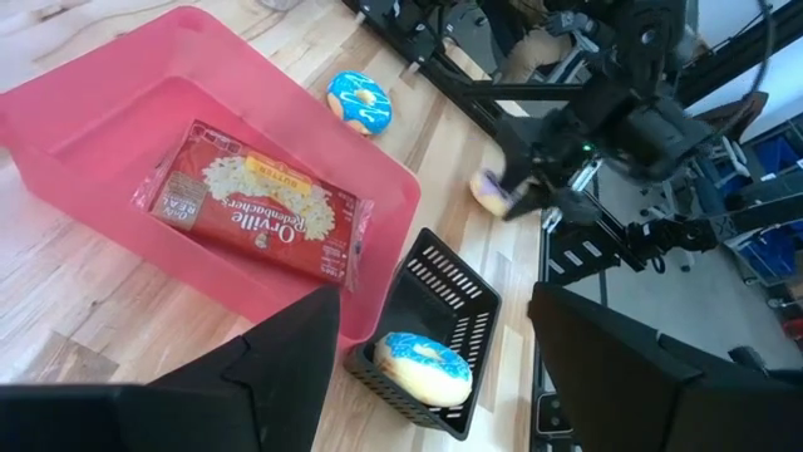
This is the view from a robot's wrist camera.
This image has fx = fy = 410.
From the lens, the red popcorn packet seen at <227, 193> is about 32.4 cm away.
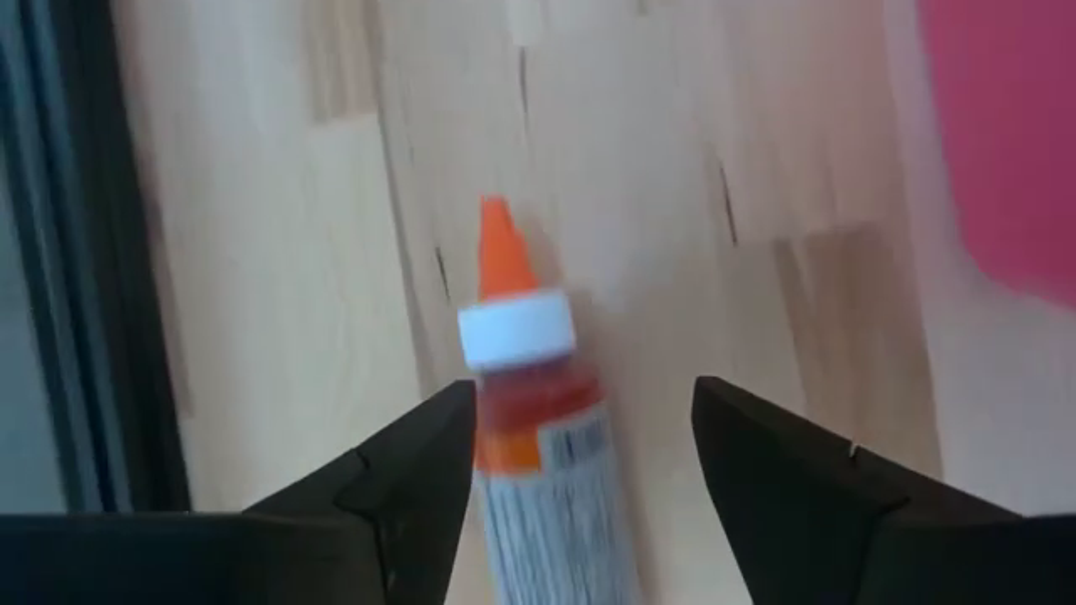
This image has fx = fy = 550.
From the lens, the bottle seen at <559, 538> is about 12.3 cm away.
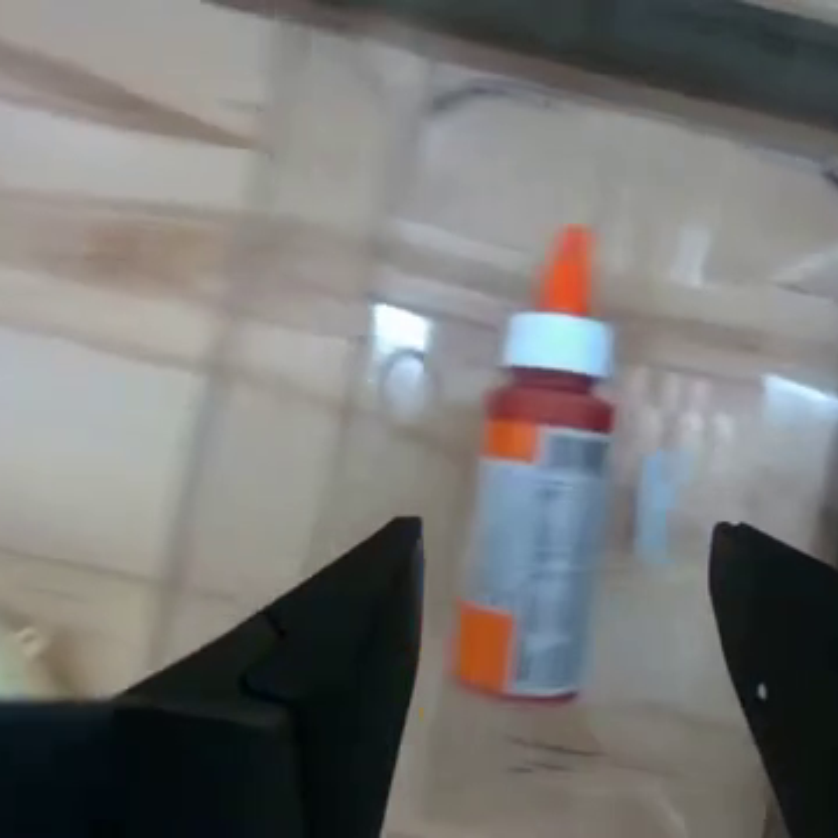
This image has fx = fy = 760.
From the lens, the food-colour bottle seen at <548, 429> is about 18.3 cm away.
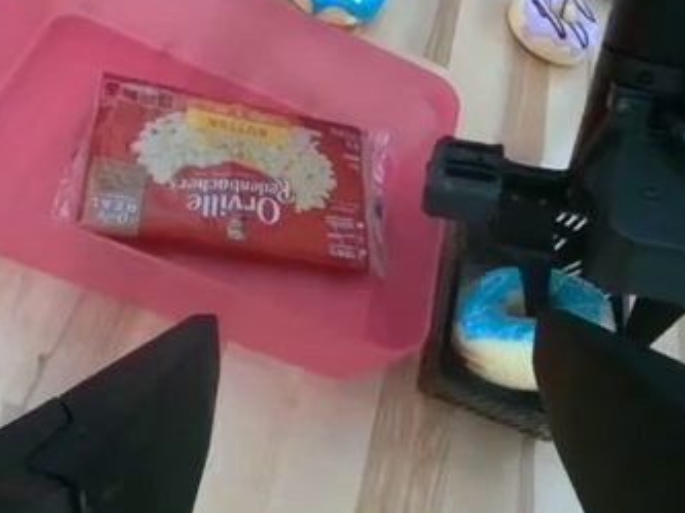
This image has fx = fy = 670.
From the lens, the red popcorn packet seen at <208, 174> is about 37.1 cm away.
